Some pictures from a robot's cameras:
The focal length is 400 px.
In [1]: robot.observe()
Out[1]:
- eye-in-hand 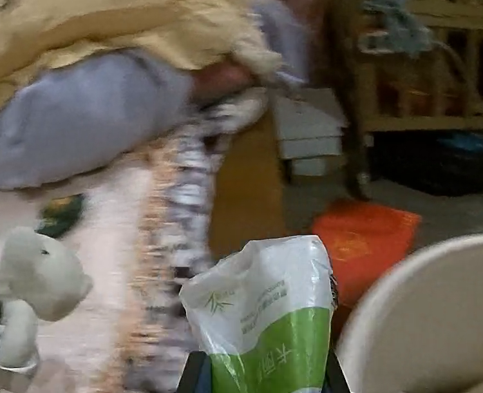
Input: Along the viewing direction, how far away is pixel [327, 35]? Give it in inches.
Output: 53.0
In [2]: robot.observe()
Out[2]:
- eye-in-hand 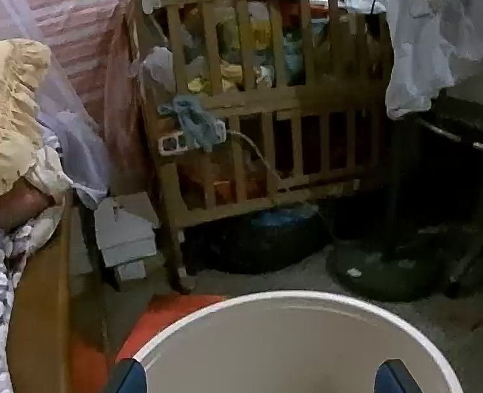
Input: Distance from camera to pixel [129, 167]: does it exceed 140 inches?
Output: No
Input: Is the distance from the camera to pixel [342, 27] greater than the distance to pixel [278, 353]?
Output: Yes
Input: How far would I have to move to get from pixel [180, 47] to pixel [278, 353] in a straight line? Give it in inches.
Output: 31.3
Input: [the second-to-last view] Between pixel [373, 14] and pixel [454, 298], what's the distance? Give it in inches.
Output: 28.9
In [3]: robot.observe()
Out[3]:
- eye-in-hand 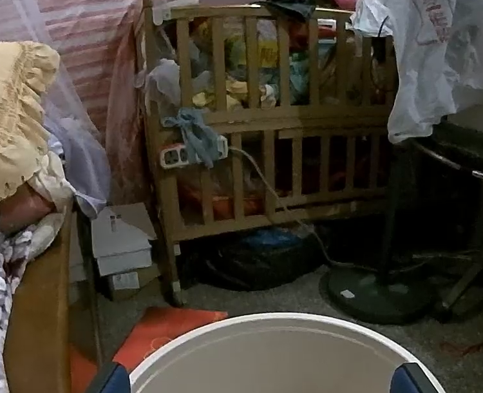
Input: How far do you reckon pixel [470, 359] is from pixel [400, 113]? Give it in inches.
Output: 25.3
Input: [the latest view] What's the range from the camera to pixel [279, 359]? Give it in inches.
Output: 14.2
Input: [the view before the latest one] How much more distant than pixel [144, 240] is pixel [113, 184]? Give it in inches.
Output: 15.4
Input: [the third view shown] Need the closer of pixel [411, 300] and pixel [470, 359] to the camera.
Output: pixel [470, 359]
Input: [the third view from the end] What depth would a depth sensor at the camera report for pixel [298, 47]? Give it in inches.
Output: 29.6
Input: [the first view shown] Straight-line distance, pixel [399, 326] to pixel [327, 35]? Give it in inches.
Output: 50.9
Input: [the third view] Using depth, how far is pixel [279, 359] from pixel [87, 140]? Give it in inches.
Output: 25.2
